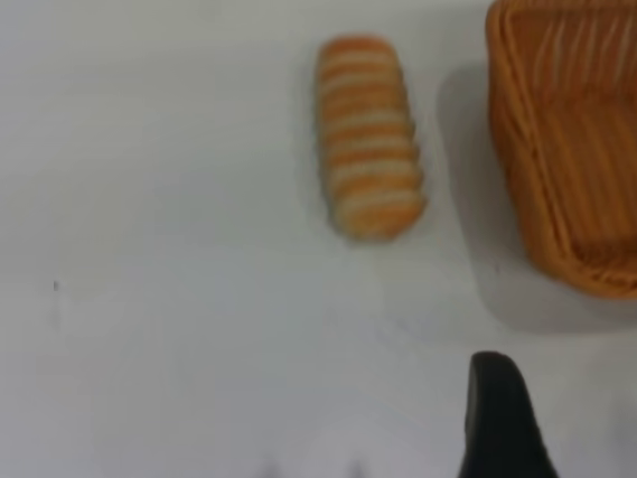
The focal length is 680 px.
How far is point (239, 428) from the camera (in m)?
0.396
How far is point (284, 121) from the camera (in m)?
0.474
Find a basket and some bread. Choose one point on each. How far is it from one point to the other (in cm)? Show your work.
Basket: pixel (602, 72), depth ≈ 48.9 cm
Bread: pixel (369, 150), depth ≈ 43.3 cm
Offset in the image plane ≈ 17.6 cm
Depth offset = 48.9 - 43.3 = 5.6 cm
Total distance = sqrt(offset in the image plane^2 + depth offset^2) = sqrt(17.6^2 + 5.6^2) = 18.5 cm
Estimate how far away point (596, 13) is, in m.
0.444
